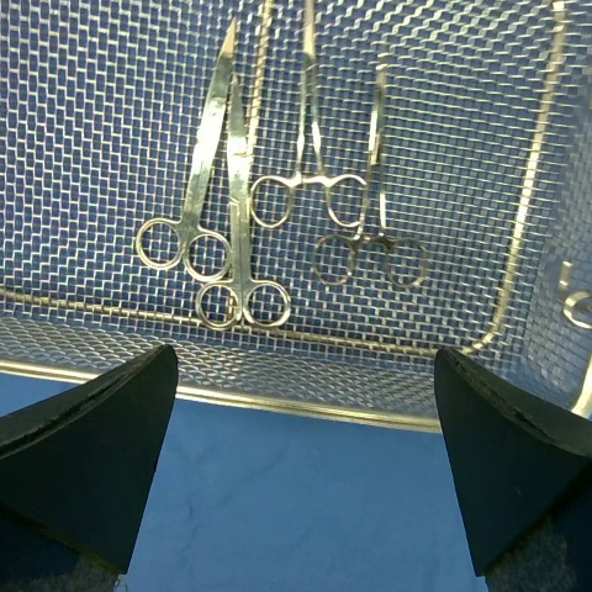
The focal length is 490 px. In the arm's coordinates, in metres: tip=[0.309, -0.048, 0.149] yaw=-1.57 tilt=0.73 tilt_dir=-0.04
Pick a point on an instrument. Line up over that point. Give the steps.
Instrument: pixel (354, 243)
Spot straight below the gripper: (310, 296)
Error right in the picture: about 0.025 m
Error up in the picture: about 0.030 m
Picture right, in the arm's axes = (cos(yaw), sin(yaw)) = (cos(-1.57), sin(-1.57)) = (0.001, -1.000)
Picture up, in the arm's axes = (-sin(yaw), cos(yaw)) = (1.000, 0.001)
Move = error right * picture right + error up * picture up = 0.025 * (0.001, -1.000) + 0.030 * (1.000, 0.001) = (0.030, -0.025) m
Target = tip + move = (0.309, -0.048) + (0.030, -0.025) = (0.339, -0.073) m
Distance to move = sqrt(0.030^2 + (-0.025)^2) = 0.039 m
Lined up before moving (within 0.02 m)? 0.039 >= 0.02, so no
